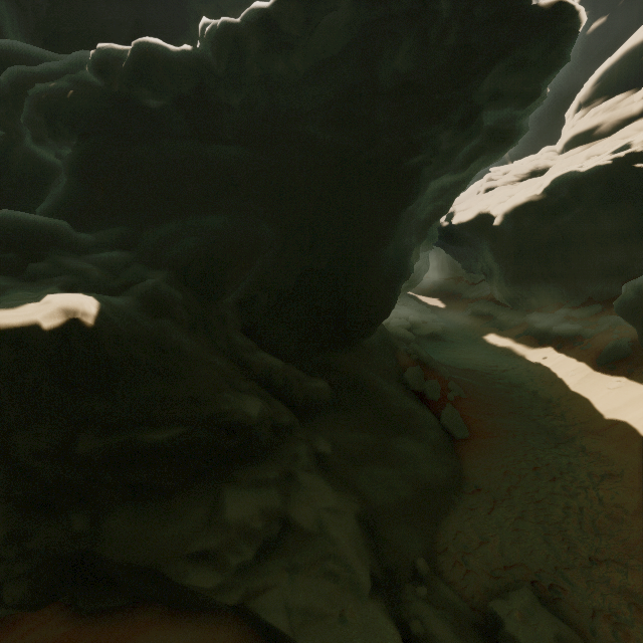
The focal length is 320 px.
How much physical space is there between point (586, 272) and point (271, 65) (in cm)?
2443

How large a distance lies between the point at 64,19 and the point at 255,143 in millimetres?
32833

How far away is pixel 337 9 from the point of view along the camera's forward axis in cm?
1245

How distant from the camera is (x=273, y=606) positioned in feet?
20.1

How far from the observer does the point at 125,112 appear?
13031 mm

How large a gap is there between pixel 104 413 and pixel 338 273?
8711 mm

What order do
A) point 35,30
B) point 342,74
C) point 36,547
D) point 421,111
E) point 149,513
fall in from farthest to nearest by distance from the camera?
point 35,30, point 342,74, point 421,111, point 149,513, point 36,547

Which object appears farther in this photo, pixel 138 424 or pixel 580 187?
pixel 580 187

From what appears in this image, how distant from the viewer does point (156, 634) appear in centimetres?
729

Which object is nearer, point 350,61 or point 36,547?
point 36,547

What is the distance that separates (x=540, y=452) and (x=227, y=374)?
37.4 ft

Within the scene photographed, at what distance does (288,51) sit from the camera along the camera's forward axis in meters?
13.2

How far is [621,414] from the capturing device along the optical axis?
43.0 ft

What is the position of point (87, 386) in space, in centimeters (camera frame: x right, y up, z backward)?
(-463, -128, -638)

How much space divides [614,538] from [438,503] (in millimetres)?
4403

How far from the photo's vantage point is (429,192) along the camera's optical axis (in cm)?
1650

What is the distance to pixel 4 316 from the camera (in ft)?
18.7

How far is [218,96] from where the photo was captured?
1451 cm

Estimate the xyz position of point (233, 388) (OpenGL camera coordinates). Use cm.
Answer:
(-253, -192, -925)

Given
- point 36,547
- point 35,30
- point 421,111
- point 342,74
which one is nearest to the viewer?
point 36,547

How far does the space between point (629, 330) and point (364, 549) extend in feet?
66.2

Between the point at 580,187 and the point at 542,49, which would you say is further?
the point at 580,187

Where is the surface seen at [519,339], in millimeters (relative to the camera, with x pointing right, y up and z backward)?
(14533, -1288, -23547)
